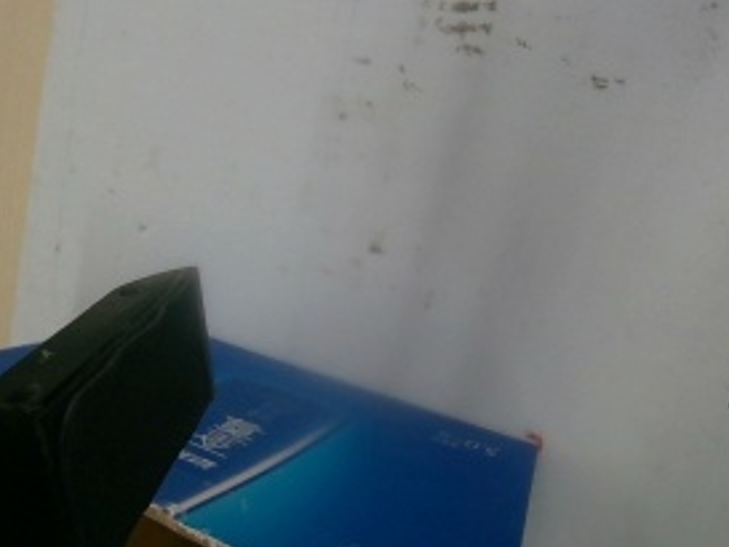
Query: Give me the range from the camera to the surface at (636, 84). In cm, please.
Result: 27.2
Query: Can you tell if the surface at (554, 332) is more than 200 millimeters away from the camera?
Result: Yes.
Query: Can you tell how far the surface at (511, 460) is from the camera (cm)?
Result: 27.6
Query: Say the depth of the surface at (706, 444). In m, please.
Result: 0.274
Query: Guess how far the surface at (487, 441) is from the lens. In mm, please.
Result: 291
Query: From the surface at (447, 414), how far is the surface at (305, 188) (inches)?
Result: 5.9
